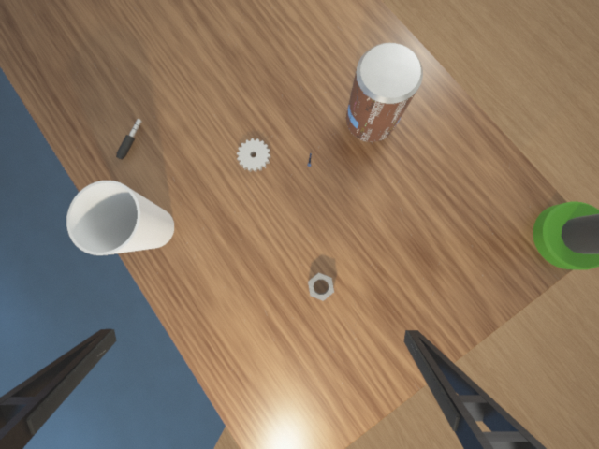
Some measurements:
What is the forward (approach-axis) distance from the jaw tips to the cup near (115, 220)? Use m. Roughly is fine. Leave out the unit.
0.28
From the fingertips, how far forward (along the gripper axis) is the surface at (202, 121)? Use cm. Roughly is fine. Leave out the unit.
38
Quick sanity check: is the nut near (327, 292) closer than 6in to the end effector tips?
No.
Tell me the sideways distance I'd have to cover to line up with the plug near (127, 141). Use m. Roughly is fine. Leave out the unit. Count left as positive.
+0.24
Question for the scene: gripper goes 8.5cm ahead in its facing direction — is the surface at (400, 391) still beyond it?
Yes.
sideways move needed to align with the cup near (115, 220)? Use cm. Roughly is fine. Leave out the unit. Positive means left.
+23
